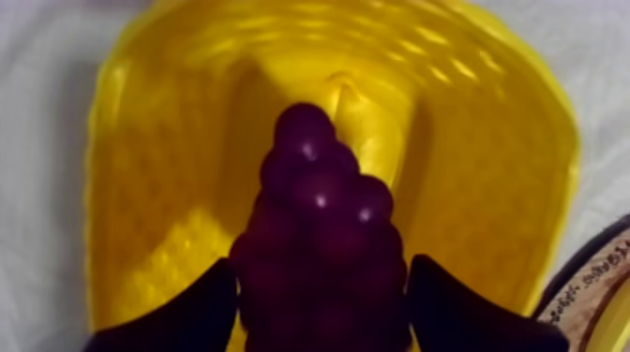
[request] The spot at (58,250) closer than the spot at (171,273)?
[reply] no
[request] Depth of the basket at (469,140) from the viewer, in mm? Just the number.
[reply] 192
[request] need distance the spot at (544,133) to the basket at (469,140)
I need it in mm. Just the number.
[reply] 51
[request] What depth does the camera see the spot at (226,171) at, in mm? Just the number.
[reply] 217
